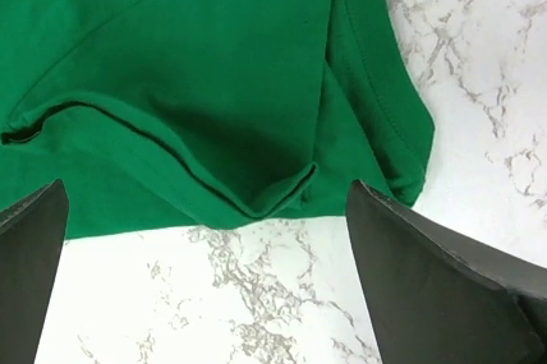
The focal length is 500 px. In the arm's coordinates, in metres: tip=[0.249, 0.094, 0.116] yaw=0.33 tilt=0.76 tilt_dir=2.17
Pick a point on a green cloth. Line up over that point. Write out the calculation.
Green cloth: pixel (152, 30)
Spot straight below the gripper: (252, 145)
Offset right in the image ≈ -0.049 m
Offset up in the image ≈ 0.054 m
Image right, in the arm's axes = (cos(yaw), sin(yaw)) = (cos(0.33), sin(0.33)) = (0.946, 0.324)
Image up, in the arm's axes = (-sin(yaw), cos(yaw)) = (-0.324, 0.946)
Move = offset right × image right + offset up × image up = -0.049 × (0.946, 0.324) + 0.054 × (-0.324, 0.946) = (-0.064, 0.035) m
Target = tip + move = (0.249, 0.094) + (-0.064, 0.035) = (0.185, 0.129) m
Distance to move = √((-0.064)² + 0.035²) = 0.073 m
Lined up before moving (within 0.02 m)? 0.073 ≥ 0.02, so no
